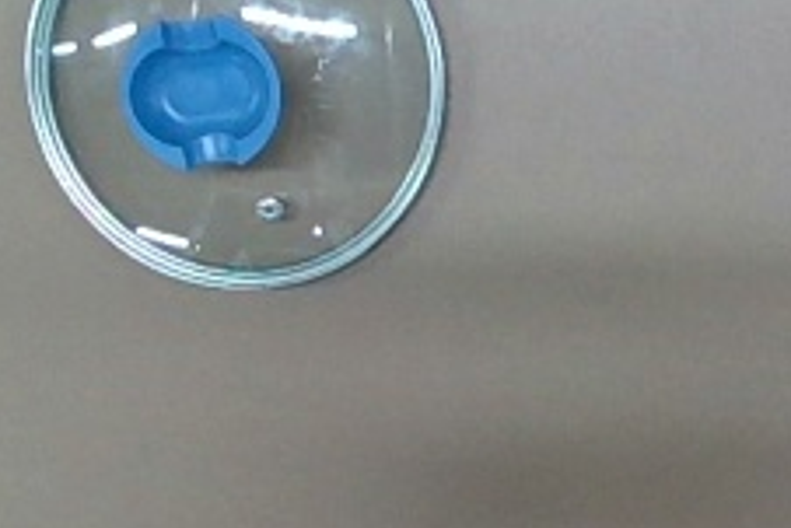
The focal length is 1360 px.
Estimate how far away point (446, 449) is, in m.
0.584
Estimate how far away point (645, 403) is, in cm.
57.6
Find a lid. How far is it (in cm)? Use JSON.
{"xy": [239, 75], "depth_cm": 50.3}
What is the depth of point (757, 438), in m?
0.578
